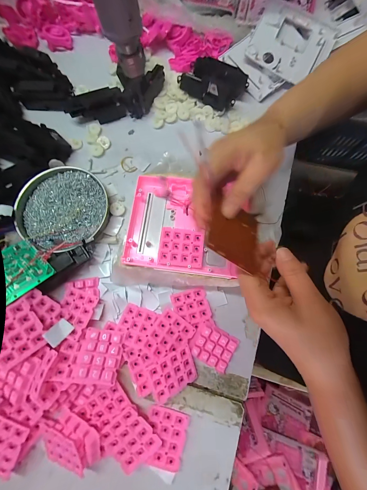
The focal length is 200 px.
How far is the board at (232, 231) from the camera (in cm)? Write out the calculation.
Opposite edges: (218, 188), (256, 274)
True size ~ 9.8 cm
Size in pixels = sqrt((256 - 218)**2 + (274 - 188)**2) = 94 px
Distance from the camera = focal length * true size / size in pixels = 200 * 9.8 / 94 = 20.9 cm
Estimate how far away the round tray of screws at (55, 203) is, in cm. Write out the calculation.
Opposite edges: (13, 209), (109, 209)
True size ~ 14.9 cm
Size in pixels = 109 - 13 = 96 px
Distance from the camera = focal length * true size / size in pixels = 200 * 14.9 / 96 = 31.0 cm
